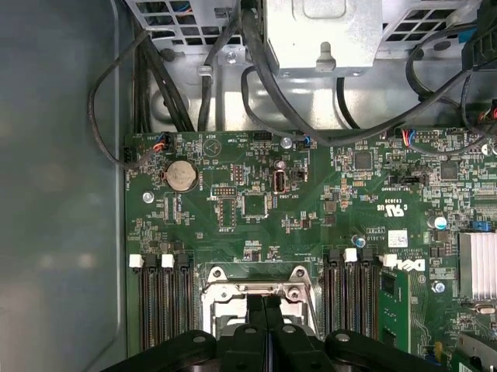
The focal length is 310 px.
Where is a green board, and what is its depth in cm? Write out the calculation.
Pixel: (373, 190)
Endpoints: (127, 240), (457, 250)
Apparent span = √((457 - 127)² + (250 - 240)²) = 330 px
Physical span ≈ 22.4 cm
Distance from the camera = focal length × physical span / apparent span = 310 × 22.4 / 330 = 21.0 cm
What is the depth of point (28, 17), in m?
0.123
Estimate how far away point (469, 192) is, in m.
0.206
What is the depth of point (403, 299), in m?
0.175
